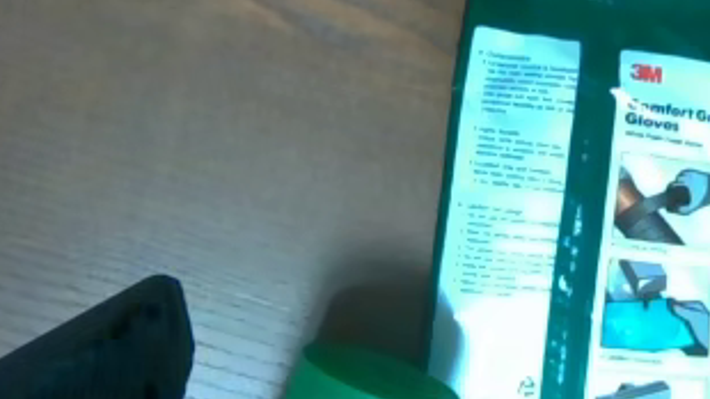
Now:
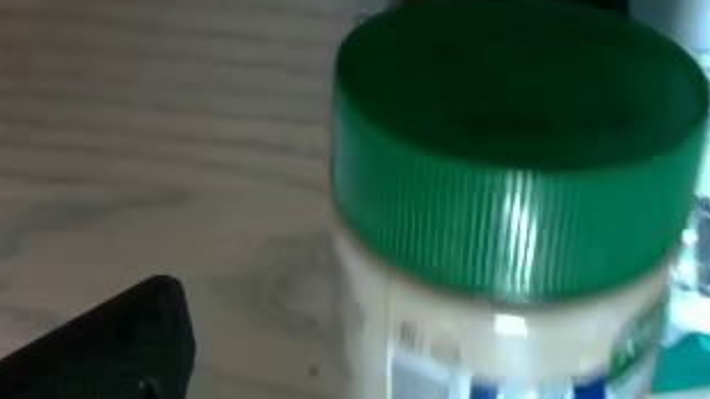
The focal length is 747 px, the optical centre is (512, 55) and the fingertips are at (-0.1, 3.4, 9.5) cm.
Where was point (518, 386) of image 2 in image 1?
out of view
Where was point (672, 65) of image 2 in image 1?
[444, 391]
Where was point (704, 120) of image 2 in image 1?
out of view
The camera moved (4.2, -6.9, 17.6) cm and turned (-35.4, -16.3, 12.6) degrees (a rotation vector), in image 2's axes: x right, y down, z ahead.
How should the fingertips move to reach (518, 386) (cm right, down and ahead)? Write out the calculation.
In image 1: out of view, so can't triangulate
Estimated depth ≈ 12.0 cm
Right of the camera = (x - centre x) · depth / focal length = (518 - 512) · 12.0 / 747 = 0.1 cm
Down from the camera = (y - centre y) · depth / focal length = (386 - 55) · 12.0 / 747 = 5.3 cm
From the fingertips = (right, down, depth) - fingertips = (0.1, 5.3, 12.0) - (-0.1, 3.4, 9.5) = (0.2, 1.9, 2.5) cm
Is that point where the fingertips would close? no
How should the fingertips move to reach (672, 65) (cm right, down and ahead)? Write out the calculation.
In image 1: (444, 391)
Lens distortion: small
With the camera's turn undone = (444, 391) rotated by (35.4, 16.3, -12.6) degrees = (682, -108)
Shift in y = -108 - 65 = -173 px
Pixels from centre = -108 - 55 = -163 px
Depth = (focal length · move down - pixels from centre · move ahead) / shift = (747 · (-6.9) - (-163) · 17.6) / (-173) = (-5154.3 - (-2868.8)) / (-173) = -2285.5 / (-173) = 13.2 cm
Right of the camera = (x - centre x) · depth / focal length = (672 - 512) · 13.2 / 747 = 2.8 cm
Down from the camera = (y - centre y) · depth / focal length = (65 - 55) · 13.2 / 747 = 0.2 cm
From the fingertips = (right, down, depth) - fingertips = (2.8, 0.2, 13.2) - (-0.1, 3.4, 9.5) = (2.9, -3.2, 3.7) cm
Is that point where the fingertips would close? no
